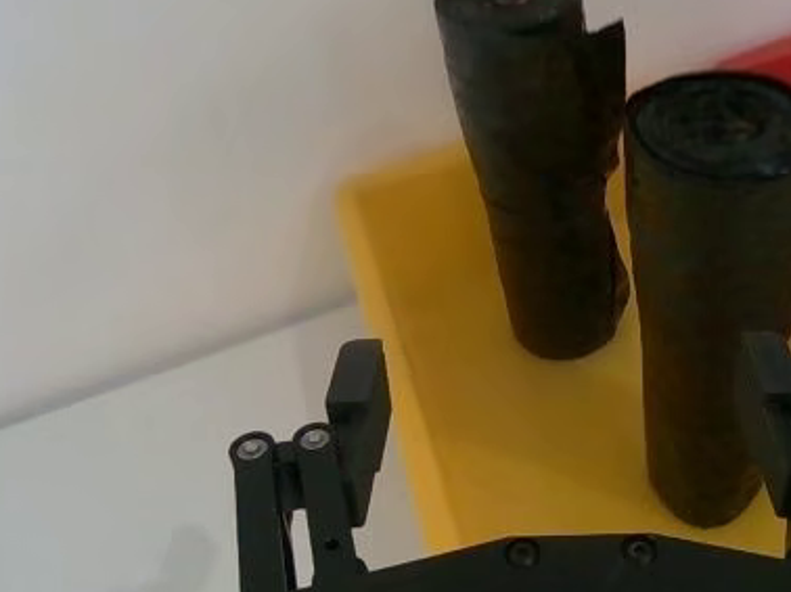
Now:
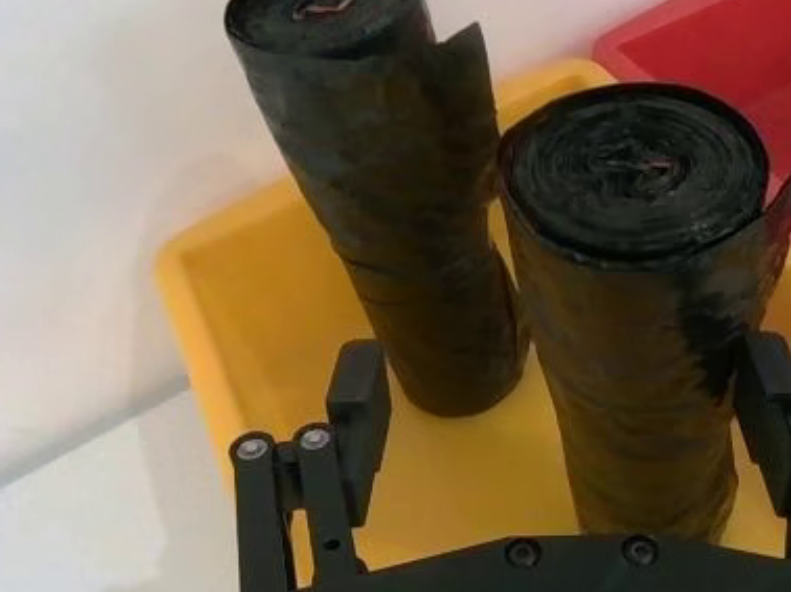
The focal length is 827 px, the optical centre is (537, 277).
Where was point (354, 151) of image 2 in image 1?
[515, 110]
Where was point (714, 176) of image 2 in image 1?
[780, 136]
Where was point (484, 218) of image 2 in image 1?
[603, 186]
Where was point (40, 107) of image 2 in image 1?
[278, 60]
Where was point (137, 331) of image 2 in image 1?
[309, 254]
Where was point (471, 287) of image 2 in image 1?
[585, 241]
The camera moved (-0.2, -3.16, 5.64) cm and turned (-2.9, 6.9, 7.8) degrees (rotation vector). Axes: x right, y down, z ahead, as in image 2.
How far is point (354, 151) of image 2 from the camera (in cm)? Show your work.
Match in image 1: (515, 110)
Lens distortion: small
With the camera's turn undone = (515, 110) rotated by (2.9, -6.9, -7.8) degrees = (388, 75)
Parallax in y = 75 − 151 = -76 px
Pixels from centre = 75 − 277 = -202 px
Depth = (focal length × move down − pixels from centre × move ahead) / parallax = (827 × (-3.16) − (-202) × 5.64) / (-76) = (-2613.32 − (-1139.28)) / (-76) = -1474.04 / (-76) = 19.4 cm
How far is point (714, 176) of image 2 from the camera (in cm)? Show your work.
Match in image 1: (780, 136)
Lens distortion: small
With the camera's turn undone = (780, 136) rotated by (2.9, -6.9, -7.8) degrees = (654, 72)
Parallax in y = 72 − 176 = -104 px
Pixels from centre = 72 − 277 = -205 px
Depth = (focal length × move down − pixels from centre × move ahead) / parallax = (827 × (-3.16) − (-205) × 5.64) / (-104) = (-2613.32 − (-1156.2)) / (-104) = -1457.12 / (-104) = 14.0 cm
